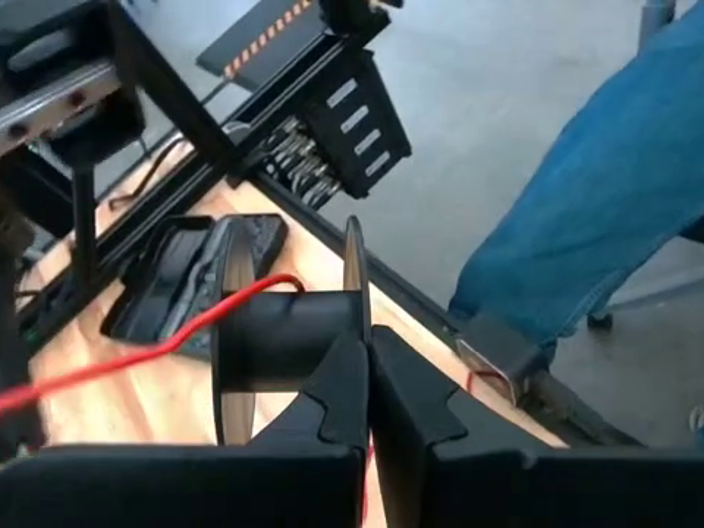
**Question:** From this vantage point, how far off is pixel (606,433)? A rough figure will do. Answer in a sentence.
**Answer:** I'd estimate 27 centimeters.

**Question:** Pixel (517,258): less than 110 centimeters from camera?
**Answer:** Yes.

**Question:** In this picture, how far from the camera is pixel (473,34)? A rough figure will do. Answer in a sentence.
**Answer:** The camera is 179 centimeters from pixel (473,34).

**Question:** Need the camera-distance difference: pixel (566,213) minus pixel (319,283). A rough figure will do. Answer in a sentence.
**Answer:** It's 11 centimeters deeper.

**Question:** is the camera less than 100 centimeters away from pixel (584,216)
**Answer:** Yes.

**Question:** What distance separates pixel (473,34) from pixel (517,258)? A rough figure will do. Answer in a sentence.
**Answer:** I get 151 centimeters.

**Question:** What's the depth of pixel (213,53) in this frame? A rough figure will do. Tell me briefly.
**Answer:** Around 266 centimeters.

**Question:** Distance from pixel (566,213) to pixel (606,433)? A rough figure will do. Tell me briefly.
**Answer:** 32 centimeters or so.

